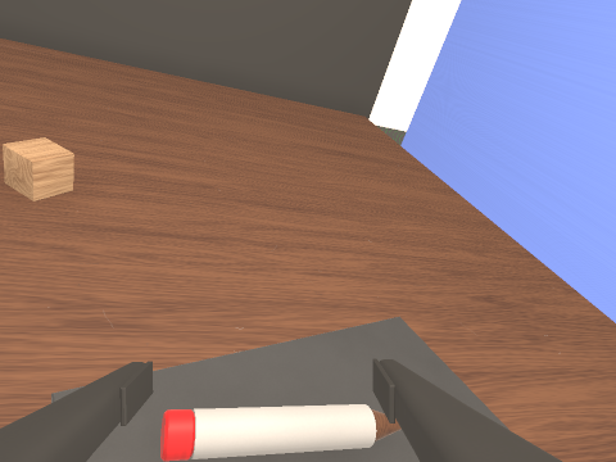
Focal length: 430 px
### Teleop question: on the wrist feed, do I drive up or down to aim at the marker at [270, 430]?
down

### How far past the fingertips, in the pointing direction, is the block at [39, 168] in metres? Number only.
0.178

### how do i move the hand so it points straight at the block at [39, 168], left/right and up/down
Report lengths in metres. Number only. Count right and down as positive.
-0.185, -0.100

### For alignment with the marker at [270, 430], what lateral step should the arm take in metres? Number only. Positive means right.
+0.003

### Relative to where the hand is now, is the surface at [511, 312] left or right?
right

